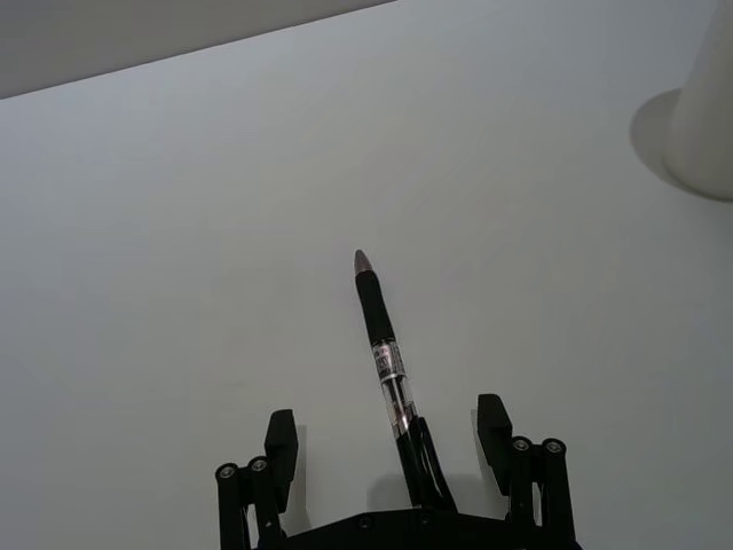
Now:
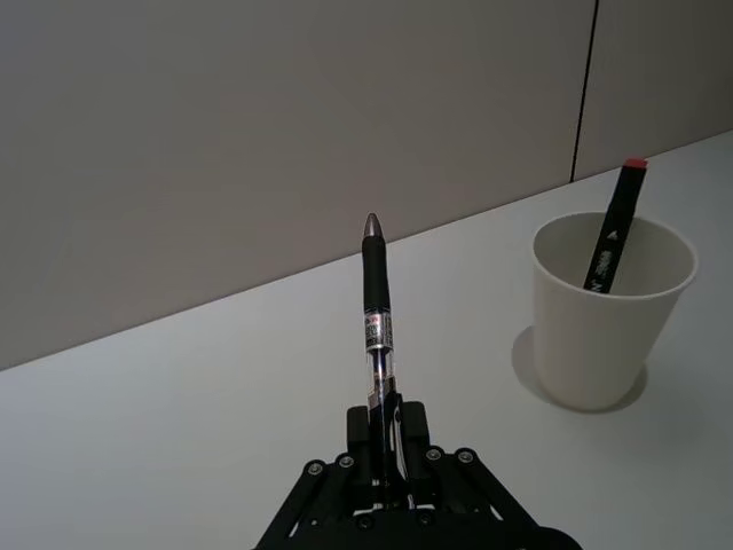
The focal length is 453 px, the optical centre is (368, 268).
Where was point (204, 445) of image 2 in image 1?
[237, 186]
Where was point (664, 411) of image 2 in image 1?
out of view
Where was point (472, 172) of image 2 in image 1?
out of view
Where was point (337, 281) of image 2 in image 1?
[406, 19]
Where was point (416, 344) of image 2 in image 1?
[503, 100]
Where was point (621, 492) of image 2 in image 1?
out of view
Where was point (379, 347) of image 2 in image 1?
moved
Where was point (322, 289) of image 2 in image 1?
[386, 28]
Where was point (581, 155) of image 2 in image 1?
out of view
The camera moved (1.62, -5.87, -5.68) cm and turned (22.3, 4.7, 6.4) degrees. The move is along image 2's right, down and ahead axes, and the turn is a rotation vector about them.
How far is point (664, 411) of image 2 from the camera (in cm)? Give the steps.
Same point in image 1: out of view, so can't triangulate
Depth ≈ 29.5 cm
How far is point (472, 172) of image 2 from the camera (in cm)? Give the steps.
Same point in image 1: out of view, so can't triangulate
Depth ≈ 49.1 cm
